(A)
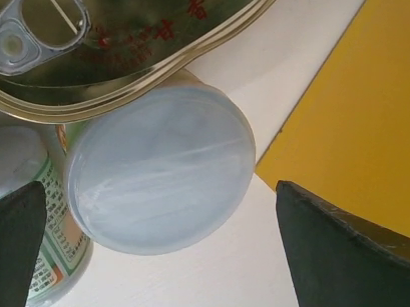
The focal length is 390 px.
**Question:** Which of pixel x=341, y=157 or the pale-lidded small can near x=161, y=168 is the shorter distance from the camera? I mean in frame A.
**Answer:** Of pixel x=341, y=157 and the pale-lidded small can near x=161, y=168, the one in front from the camera's view is the pale-lidded small can near x=161, y=168.

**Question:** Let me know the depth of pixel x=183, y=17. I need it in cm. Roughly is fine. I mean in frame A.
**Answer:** Pixel x=183, y=17 sits 12 cm from the camera.

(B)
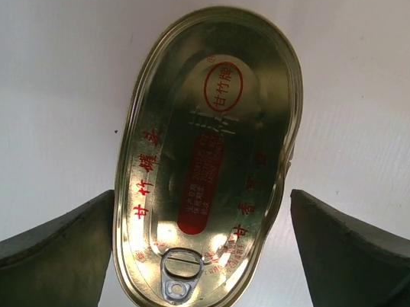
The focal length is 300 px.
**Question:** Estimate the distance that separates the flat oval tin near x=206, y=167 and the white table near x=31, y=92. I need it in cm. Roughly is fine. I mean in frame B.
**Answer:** The flat oval tin near x=206, y=167 and the white table near x=31, y=92 are 15 cm apart.

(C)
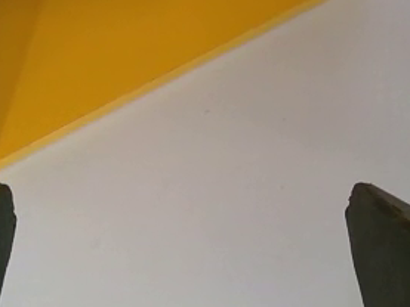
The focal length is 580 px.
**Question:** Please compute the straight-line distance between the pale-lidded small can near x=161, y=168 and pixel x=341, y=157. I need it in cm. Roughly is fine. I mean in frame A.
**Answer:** The real-world distance between the pale-lidded small can near x=161, y=168 and pixel x=341, y=157 is approximately 13 cm.

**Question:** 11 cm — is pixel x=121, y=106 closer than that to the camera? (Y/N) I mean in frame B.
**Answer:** N.

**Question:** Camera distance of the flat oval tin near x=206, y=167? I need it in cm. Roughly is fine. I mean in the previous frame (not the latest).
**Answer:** Relative to the camera, the flat oval tin near x=206, y=167 sits at a depth of 13 cm.

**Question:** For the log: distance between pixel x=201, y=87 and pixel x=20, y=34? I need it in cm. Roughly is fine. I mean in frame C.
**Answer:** The real-world distance between pixel x=201, y=87 and pixel x=20, y=34 is approximately 17 cm.

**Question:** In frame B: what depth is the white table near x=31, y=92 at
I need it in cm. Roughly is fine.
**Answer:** Seen from the camera, the white table near x=31, y=92 lies at a depth of 20 cm.

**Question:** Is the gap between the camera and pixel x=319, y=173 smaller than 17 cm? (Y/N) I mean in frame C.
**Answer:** N.

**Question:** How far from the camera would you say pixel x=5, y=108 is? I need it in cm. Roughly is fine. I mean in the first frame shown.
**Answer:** As far as I can tell, pixel x=5, y=108 is 11 cm from the camera.

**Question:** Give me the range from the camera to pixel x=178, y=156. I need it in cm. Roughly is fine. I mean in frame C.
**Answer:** The distance between the lens and pixel x=178, y=156 is 44 cm.

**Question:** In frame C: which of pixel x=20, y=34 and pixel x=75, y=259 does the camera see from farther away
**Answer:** Comparing pixel x=20, y=34 with pixel x=75, y=259, the object at greater depth is pixel x=20, y=34.

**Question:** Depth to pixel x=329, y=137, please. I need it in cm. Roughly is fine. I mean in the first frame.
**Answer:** The camera sees pixel x=329, y=137 at a depth of 24 cm.

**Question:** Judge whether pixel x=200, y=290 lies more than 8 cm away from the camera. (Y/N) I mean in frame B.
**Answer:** Y.

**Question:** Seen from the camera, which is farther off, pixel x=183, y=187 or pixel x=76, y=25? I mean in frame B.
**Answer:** Ranking pixel x=183, y=187 and pixel x=76, y=25 by depth, the farther comes out as pixel x=76, y=25.

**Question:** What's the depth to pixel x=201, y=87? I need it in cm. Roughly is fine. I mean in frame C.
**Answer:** Relative to the camera, pixel x=201, y=87 sits at a depth of 46 cm.

